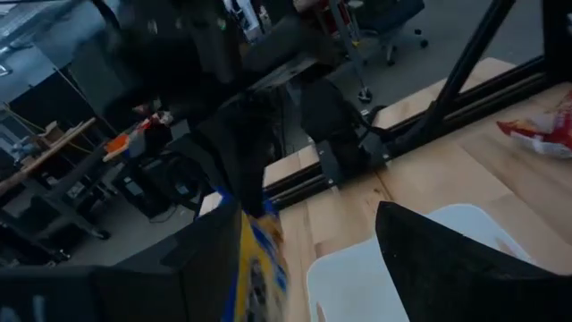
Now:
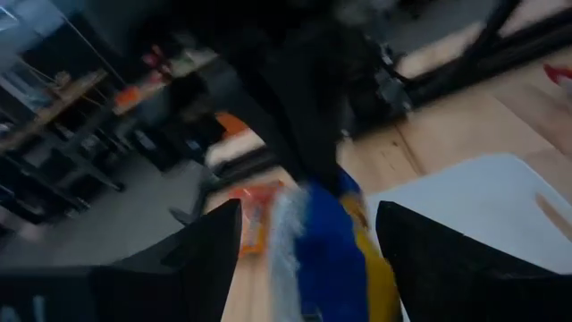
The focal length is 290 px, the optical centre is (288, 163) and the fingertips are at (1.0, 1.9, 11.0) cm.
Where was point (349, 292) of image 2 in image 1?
out of view
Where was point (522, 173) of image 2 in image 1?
[483, 221]
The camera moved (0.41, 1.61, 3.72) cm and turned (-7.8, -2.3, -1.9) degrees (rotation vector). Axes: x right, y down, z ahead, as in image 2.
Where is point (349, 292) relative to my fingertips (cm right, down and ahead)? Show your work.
Match in image 1: out of view, so can't triangulate
Estimated depth ~ 9.4 cm
Right of the camera = (x - centre x) * depth / focal length = (349 - 288) * 9.4 / 290 = 2.0 cm
Down from the camera = (y - centre y) * depth / focal length = (292 - 163) * 9.4 / 290 = 4.2 cm
Offset = (right, down, depth) - fingertips = (2.0, 4.2, 9.4) - (1.0, 1.9, 11.0) = (1.0, 2.3, -1.6) cm
Between the fingers? maybe
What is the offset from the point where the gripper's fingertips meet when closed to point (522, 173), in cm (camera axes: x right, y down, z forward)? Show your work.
Match in image 1: (483, 221)
Lens distortion: small
Corrected for the turn = (483, 221) rotated by (7.8, 2.3, 1.9) degrees = (495, 188)
Parallax in x = 495 - 522 = -27 px
Pixels from centre = 495 - 288 = 207 px
Depth = (focal length * move right - pixels from centre * move ahead) / parallax = (290 * 0.41 - 207 * 3.72) / (-27) = (118.9 - 770.04) / (-27) = -651.14 / (-27) = 24.1 cm
Right of the camera ~ 19.7 cm
Down from the camera ~ 0.9 cm
Offset = (right, down, depth) - fingertips = (19.7, 0.9, 24.1) - (1.0, 1.9, 11.0) = (18.7, -1.0, 13.1) cm
Between the fingers? no
